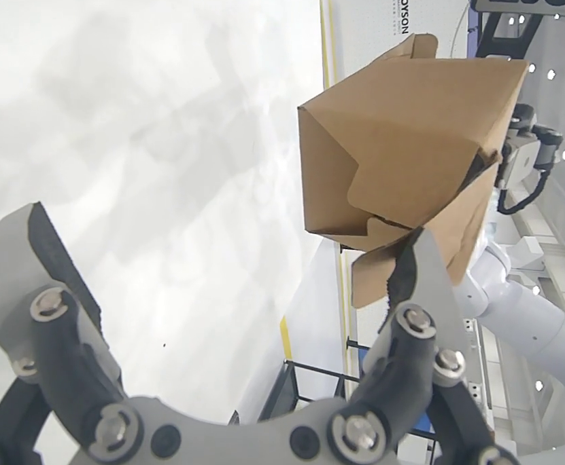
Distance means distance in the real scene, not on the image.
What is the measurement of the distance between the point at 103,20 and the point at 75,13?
0.020 meters

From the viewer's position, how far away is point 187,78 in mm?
262

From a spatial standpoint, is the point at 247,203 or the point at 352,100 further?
the point at 247,203

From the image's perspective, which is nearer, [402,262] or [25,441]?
[25,441]

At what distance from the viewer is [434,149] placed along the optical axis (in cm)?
12.2

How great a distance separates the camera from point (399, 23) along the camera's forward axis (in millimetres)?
2497

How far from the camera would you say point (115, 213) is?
0.205 metres

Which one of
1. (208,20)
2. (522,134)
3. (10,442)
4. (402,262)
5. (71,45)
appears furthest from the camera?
(208,20)

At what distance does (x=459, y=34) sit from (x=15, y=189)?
3038 mm

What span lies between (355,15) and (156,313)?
304.9 centimetres

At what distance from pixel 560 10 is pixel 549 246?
645.5 cm

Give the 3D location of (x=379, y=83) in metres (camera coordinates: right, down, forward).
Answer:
(0.044, -0.068, 0.150)

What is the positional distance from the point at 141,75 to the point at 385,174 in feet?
0.603

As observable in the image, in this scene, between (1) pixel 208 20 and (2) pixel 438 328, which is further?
(1) pixel 208 20

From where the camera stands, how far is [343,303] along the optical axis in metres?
3.907

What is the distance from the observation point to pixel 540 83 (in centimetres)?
554.0

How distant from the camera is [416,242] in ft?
0.387

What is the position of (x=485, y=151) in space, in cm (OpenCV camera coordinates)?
(7.0, -2.8, 11.9)

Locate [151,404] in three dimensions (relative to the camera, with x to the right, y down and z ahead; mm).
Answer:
(-25, 34, 62)

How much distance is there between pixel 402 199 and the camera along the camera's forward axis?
133mm

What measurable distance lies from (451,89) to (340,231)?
78 millimetres

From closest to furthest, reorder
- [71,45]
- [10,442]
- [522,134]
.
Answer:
1. [10,442]
2. [71,45]
3. [522,134]

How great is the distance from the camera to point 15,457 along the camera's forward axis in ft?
0.199
